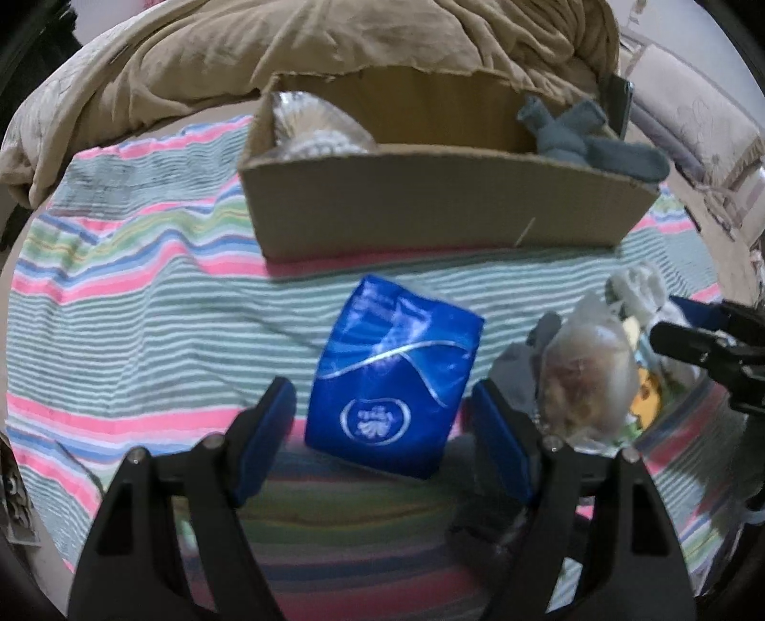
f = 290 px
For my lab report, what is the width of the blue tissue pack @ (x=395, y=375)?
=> 58 millimetres.
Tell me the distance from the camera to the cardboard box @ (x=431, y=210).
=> 126 millimetres.
